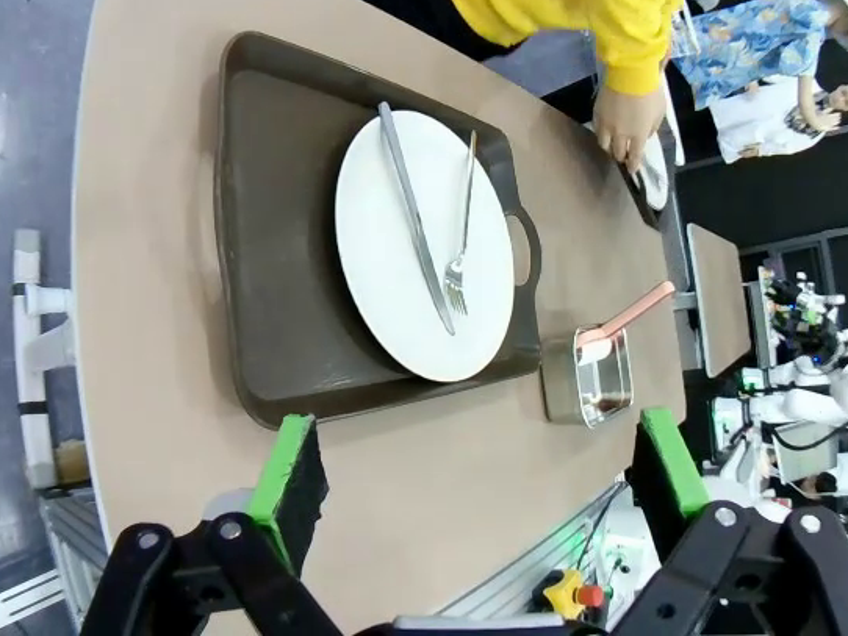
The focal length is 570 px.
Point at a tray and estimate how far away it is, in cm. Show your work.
Location: (294, 105)
Endpoints: (358, 70), (397, 404)
Span in the image = √((397 - 358)² + (404 - 70)²) = 336 px
Real span ≈ 28.1 cm
Depth = focal length × real span / span in the image = 570 × 28.1 / 336 = 47.7 cm
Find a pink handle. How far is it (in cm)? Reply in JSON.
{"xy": [664, 291], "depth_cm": 68.4}
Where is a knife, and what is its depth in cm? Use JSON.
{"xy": [388, 132], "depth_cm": 48.9}
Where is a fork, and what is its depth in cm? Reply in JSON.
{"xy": [456, 269], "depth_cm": 55.4}
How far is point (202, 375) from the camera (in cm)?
33.5
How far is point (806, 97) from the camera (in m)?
2.046
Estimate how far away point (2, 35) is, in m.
0.860
